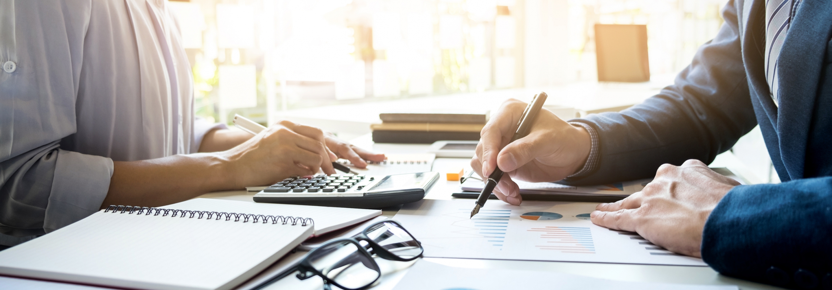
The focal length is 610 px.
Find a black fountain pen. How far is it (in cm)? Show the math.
Pixel: (517, 135)
Edge pixels: (471, 216), (542, 93)
Size in the image = √((542 - 471)² + (216 - 93)²) = 142 px
Actual size ≈ 13.2 cm
Distance = focal length × actual size / size in the image = 610 × 13.2 / 142 = 56.7 cm
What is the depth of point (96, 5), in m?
0.636
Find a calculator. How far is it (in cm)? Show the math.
Pixel: (350, 189)
Edge pixels: (254, 196), (438, 178)
Size in the image = √((438 - 254)² + (196 - 178)²) = 185 px
Actual size ≈ 16.1 cm
Distance = focal length × actual size / size in the image = 610 × 16.1 / 185 = 53.1 cm
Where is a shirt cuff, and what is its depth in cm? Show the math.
Pixel: (76, 189)
Edge pixels: (47, 232), (96, 156)
Size in the image = √((96 - 47)² + (232 - 156)²) = 90 px
Actual size ≈ 8.3 cm
Distance = focal length × actual size / size in the image = 610 × 8.3 / 90 = 56.3 cm
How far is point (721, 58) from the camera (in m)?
0.659
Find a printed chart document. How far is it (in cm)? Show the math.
Pixel: (526, 234)
Edge pixels: (393, 217), (700, 259)
Size in the image = √((700 - 393)² + (259 - 217)²) = 310 px
Actual size ≈ 22.8 cm
Distance = focal length × actual size / size in the image = 610 × 22.8 / 310 = 44.9 cm
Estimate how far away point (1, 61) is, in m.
0.538
